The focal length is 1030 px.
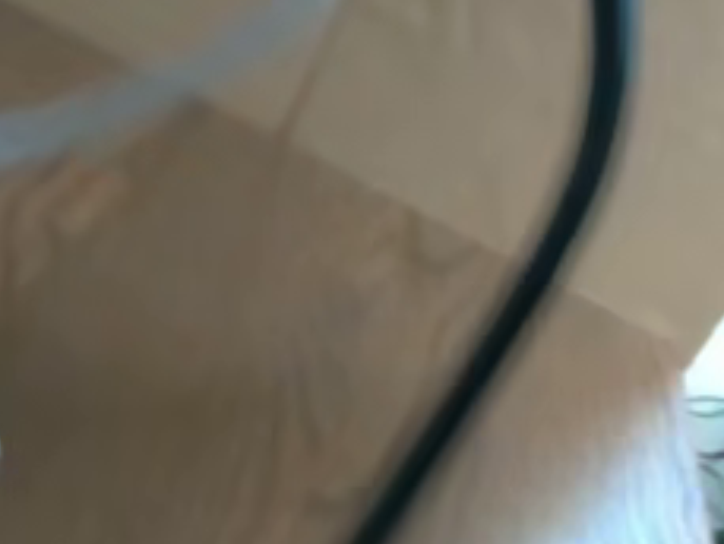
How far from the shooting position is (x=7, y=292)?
1.856 ft

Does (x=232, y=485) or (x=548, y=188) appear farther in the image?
(x=548, y=188)

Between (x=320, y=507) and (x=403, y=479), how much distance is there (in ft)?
0.202

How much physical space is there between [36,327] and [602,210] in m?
0.485

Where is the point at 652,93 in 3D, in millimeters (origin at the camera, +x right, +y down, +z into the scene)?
(232, -141, 806)

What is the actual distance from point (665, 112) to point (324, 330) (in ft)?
1.129

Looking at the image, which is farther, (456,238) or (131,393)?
(456,238)

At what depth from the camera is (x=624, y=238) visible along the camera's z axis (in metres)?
0.862

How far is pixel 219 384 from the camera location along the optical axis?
1.890 feet

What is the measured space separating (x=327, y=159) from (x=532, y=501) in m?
0.384

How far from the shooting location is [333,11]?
0.831 m

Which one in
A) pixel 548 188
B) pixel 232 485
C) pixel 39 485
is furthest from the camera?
pixel 548 188

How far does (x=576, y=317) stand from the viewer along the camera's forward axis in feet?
2.796

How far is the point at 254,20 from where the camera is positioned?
2.780ft

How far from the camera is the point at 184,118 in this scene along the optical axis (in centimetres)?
83.7

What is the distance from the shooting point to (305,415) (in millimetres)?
586

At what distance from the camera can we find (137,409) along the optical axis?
0.530m

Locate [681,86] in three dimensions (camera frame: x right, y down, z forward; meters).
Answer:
(0.253, -0.146, 0.799)

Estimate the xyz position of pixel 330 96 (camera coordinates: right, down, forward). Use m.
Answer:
(-0.023, -0.142, 0.860)

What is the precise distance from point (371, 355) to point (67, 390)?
0.209 meters

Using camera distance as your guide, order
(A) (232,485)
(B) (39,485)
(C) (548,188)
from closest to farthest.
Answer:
(B) (39,485) < (A) (232,485) < (C) (548,188)

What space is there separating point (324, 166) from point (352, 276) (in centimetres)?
16.8
